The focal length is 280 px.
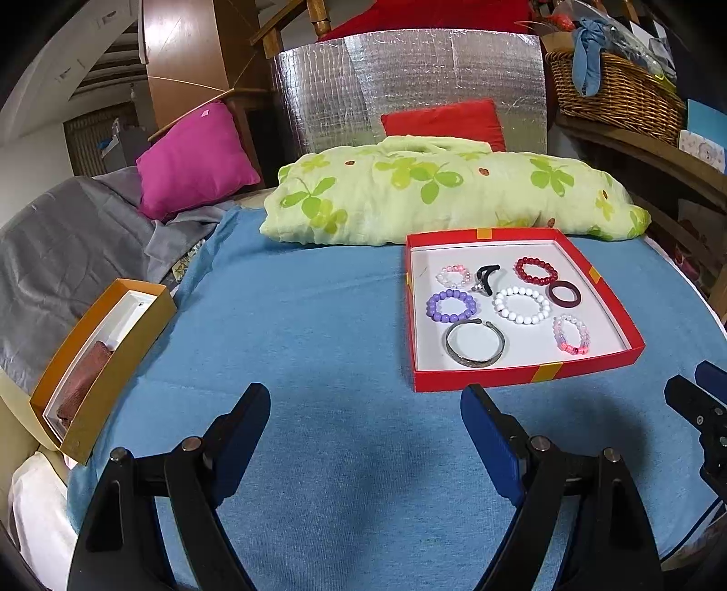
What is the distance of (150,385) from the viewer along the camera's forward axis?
31.1cm

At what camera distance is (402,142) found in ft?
2.334

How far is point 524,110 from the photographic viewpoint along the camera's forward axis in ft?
2.232

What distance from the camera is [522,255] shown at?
0.370 metres

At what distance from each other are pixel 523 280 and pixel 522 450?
325 millimetres

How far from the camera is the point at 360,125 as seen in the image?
0.871 metres

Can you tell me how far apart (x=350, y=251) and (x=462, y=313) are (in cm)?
24.8

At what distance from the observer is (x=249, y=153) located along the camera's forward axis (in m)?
0.779

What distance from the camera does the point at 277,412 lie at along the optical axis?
10.06 inches

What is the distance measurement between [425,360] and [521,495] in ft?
0.715

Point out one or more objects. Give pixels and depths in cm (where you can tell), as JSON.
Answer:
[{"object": "blue cloth", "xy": [318, 328], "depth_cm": 34.1}, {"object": "green leaf-print pillow", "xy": [450, 193], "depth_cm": 41.0}, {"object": "orange box", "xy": [102, 359]}]

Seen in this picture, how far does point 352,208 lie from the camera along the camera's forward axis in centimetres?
44.1

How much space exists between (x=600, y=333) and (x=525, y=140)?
0.892 metres

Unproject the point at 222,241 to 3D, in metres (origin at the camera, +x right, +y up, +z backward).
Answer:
(-0.330, 0.165, -0.579)

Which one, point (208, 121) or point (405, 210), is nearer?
point (405, 210)

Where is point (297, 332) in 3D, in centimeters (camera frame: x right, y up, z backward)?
(-8.2, -2.5, -34.1)

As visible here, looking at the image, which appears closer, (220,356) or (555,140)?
(220,356)

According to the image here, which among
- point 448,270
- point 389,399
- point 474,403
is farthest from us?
point 448,270
